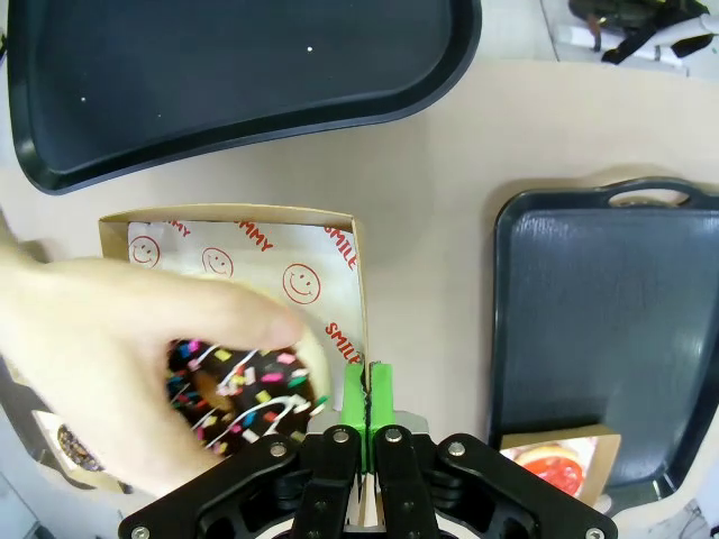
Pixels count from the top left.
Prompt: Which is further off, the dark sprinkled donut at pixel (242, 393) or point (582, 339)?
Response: Of the pair the dark sprinkled donut at pixel (242, 393) and point (582, 339), the one farther out is point (582, 339).

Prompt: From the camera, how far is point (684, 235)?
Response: Measured from the camera, point (684, 235) is 289 millimeters away.

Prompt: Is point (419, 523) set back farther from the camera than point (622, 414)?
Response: No

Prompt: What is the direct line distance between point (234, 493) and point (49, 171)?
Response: Straight-line distance, point (234, 493) to point (49, 171): 430 millimeters.

